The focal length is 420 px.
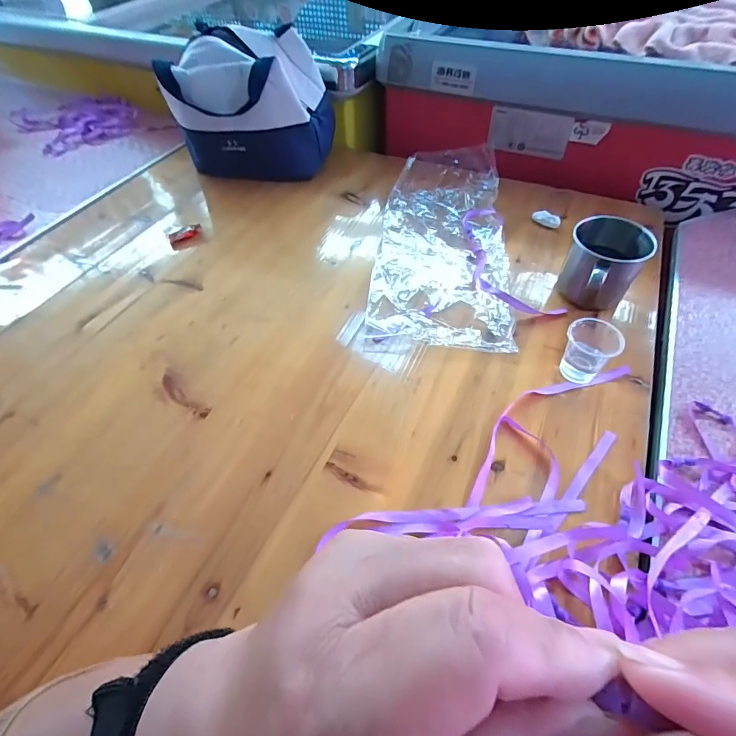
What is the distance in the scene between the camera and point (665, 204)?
0.66m

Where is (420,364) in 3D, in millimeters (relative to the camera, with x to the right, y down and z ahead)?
(57, -4, 455)

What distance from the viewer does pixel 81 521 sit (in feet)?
1.18

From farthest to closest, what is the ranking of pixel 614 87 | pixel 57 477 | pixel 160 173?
pixel 160 173
pixel 614 87
pixel 57 477

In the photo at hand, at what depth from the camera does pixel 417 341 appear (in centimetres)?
47.0

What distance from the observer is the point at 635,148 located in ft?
2.25

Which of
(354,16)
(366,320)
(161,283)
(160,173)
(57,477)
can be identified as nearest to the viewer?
(57,477)

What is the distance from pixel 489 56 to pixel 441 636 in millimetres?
772

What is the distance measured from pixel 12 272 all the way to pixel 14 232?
84 millimetres

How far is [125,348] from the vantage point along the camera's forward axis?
48.7 cm

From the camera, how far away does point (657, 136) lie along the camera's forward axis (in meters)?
0.67

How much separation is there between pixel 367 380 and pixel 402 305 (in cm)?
11.4

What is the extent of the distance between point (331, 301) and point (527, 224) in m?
0.32

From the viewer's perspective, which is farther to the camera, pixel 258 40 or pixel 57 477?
pixel 258 40

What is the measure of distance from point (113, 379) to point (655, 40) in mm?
831

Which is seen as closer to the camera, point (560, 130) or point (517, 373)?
point (517, 373)

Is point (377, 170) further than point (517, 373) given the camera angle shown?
Yes

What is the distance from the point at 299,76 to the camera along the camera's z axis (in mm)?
664

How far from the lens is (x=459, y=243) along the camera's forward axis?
0.59m

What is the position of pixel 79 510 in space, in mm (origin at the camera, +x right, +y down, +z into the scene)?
(-251, 124, 365)

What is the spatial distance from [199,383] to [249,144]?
0.43 m

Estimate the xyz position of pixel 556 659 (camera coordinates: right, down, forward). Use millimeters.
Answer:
(40, 62, 89)

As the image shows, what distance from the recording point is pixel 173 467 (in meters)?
0.39
